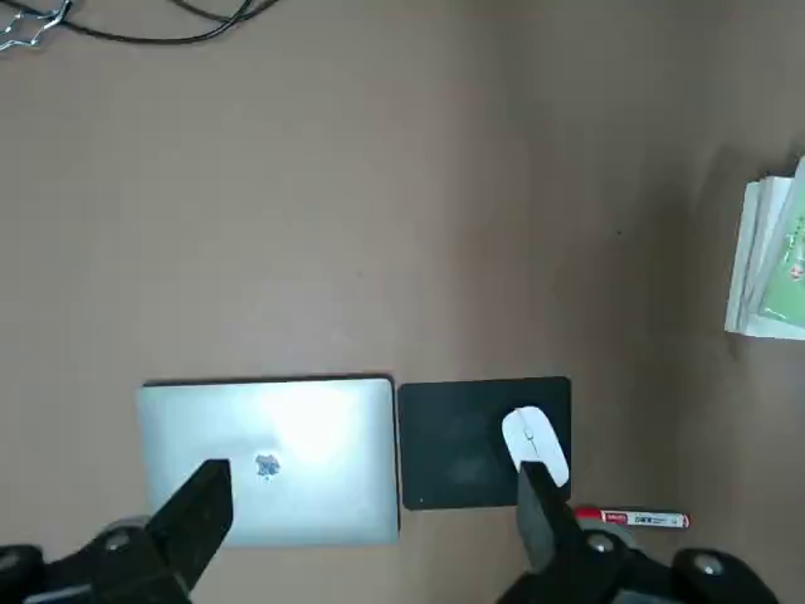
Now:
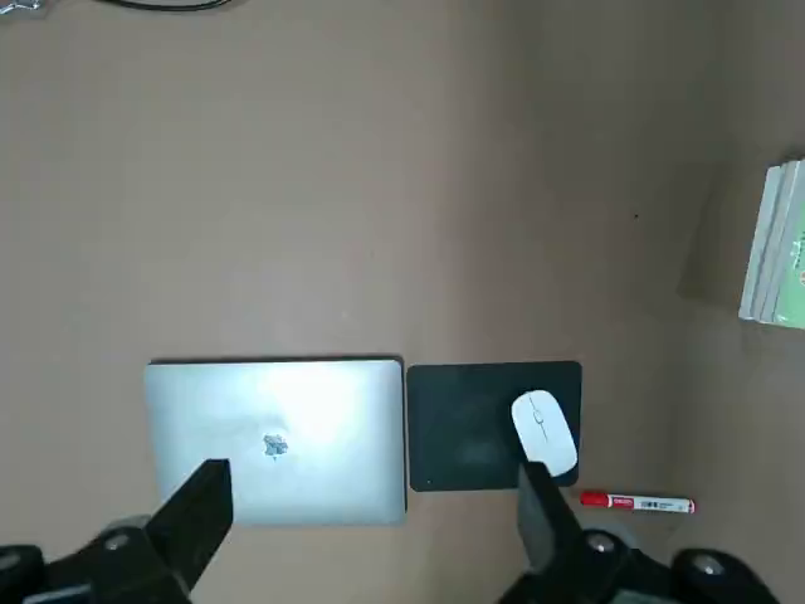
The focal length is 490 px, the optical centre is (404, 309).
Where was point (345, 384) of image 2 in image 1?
[336, 403]
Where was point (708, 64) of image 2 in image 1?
[685, 86]
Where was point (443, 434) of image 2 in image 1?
[435, 452]
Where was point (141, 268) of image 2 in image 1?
[134, 291]
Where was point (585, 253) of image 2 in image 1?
[571, 270]
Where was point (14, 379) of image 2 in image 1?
[8, 403]
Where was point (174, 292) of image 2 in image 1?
[167, 315]
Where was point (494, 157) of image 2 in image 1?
[480, 178]
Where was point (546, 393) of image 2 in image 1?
[536, 409]
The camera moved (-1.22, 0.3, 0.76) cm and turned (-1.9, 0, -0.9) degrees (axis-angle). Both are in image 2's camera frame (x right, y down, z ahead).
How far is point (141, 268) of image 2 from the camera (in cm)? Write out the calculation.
Match in image 1: (134, 291)
Lens distortion: small
Corrected for the turn = (134, 291) rotated by (1.9, 0, 0.9) degrees = (134, 270)
Disparity in x = 134 - 141 = -7 px, too small to triangulate
Estimated depth ≈ 56.1 cm
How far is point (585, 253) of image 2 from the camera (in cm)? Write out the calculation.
Match in image 1: (571, 270)
Lens distortion: small
Corrected for the turn = (571, 270) rotated by (1.9, 0, 0.9) degrees = (572, 256)
Disparity in x = 572 - 585 = -13 px
Pixels from centre = 572 - 404 = 168 px
Depth = (focal length × move right - pixels from centre × move ahead) / disparity = (490 × (-1.22) - 168 × 0.76) / (-13) = (-597.8 - 127.68) / (-13) = -725.48 / (-13) = 55.8 cm
